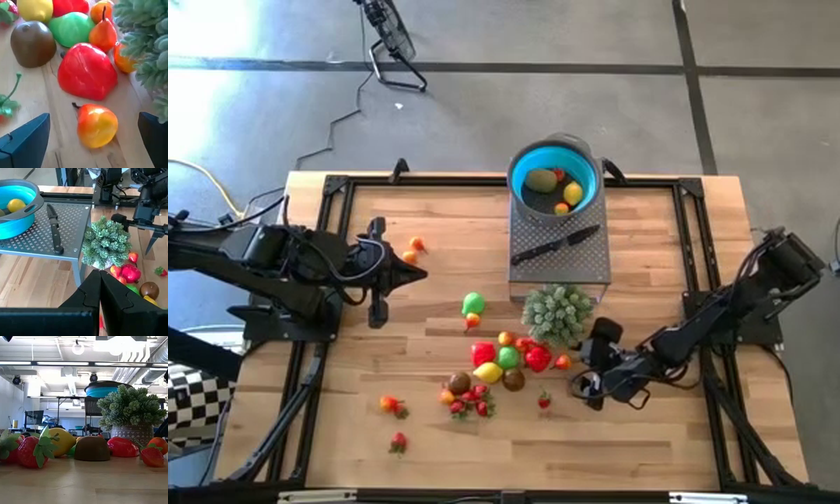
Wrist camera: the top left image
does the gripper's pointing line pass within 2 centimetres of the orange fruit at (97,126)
Yes
